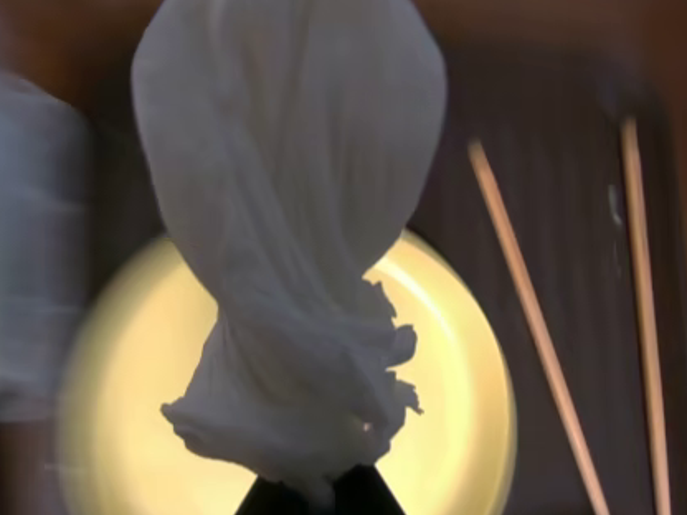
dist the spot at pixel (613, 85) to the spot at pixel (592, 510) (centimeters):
23.4
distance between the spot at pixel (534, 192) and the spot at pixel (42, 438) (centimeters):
26.7
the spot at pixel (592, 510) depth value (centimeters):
27.8
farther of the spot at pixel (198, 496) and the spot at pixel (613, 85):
spot at pixel (613, 85)
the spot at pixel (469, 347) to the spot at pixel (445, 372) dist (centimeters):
1.7
